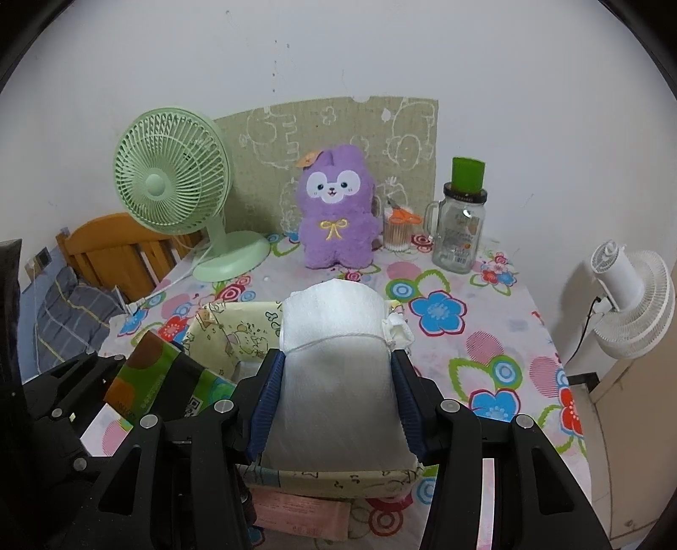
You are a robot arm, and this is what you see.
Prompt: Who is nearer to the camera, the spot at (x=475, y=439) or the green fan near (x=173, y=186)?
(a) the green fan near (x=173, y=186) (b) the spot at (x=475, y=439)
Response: b

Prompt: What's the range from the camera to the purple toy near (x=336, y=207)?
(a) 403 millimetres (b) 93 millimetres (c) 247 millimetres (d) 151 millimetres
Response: a

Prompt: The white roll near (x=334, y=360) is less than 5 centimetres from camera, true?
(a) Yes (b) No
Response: b

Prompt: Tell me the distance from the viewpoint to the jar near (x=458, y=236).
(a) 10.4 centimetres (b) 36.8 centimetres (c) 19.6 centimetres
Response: b

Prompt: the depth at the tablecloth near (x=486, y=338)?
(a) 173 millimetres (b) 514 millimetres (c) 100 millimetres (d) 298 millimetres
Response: d

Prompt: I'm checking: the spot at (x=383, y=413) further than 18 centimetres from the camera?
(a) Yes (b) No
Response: b

